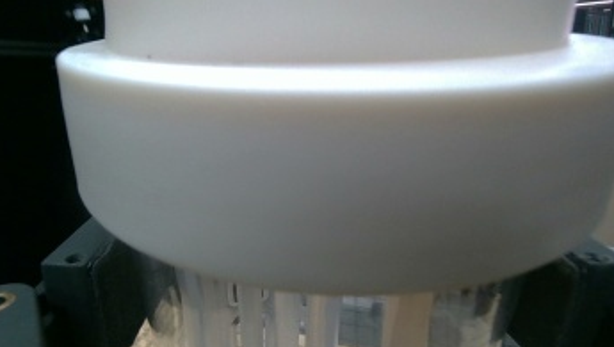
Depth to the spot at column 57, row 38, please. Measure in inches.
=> 45.5 in.
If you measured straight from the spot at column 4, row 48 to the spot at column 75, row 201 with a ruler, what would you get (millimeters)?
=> 495 mm.
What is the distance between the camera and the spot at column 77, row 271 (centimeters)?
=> 6.4 cm.
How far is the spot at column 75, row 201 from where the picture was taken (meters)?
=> 1.222 m.
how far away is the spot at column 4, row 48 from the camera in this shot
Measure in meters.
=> 0.970 m.
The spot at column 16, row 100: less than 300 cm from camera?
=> Yep.
